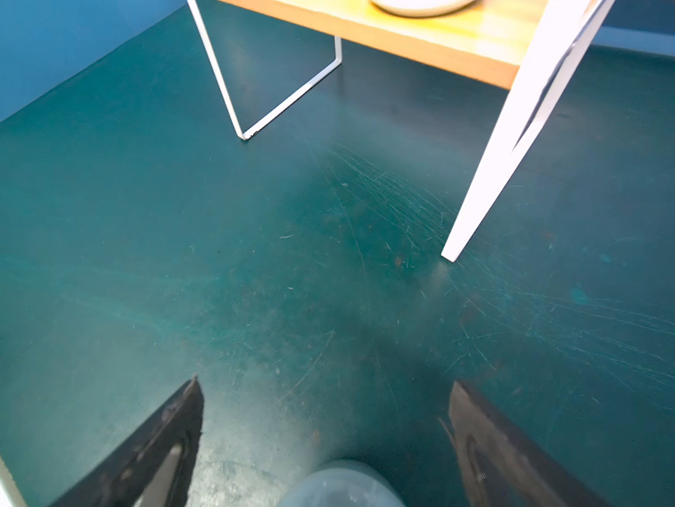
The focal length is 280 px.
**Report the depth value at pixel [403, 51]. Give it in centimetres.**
The camera is 15.9 centimetres from pixel [403, 51].

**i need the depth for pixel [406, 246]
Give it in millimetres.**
Estimated at 278 millimetres.

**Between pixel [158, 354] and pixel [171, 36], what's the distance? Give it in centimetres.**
The distance is about 61.0 centimetres.

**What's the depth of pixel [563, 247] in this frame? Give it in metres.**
I'd estimate 0.268 metres.

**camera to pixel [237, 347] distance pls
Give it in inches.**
It's 9.4 inches away.

